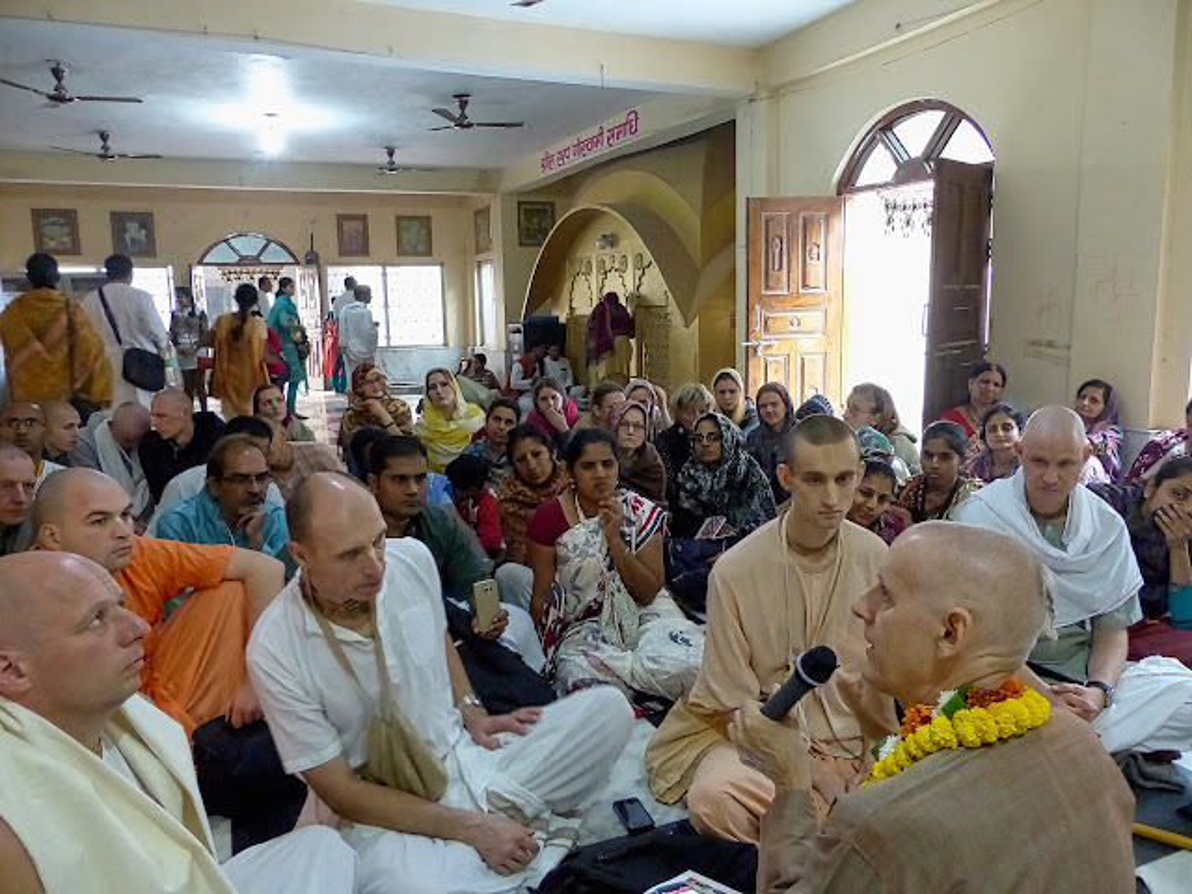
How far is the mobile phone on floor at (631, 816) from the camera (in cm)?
256.6
